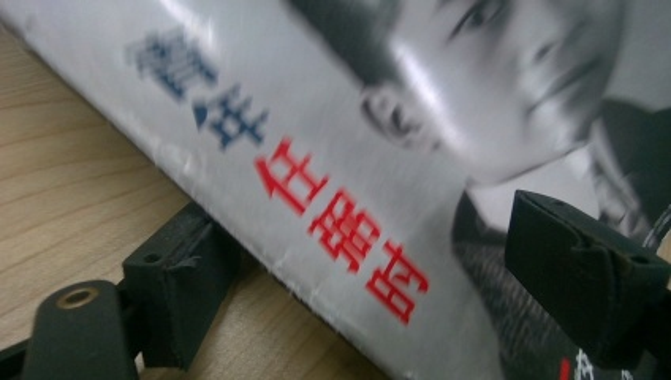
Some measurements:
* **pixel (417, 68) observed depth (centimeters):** 10
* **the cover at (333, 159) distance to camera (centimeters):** 9
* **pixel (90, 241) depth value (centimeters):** 9
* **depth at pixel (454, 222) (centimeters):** 10
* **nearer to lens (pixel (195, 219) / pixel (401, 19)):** pixel (195, 219)
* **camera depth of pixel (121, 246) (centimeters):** 9
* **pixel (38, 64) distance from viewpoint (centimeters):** 12
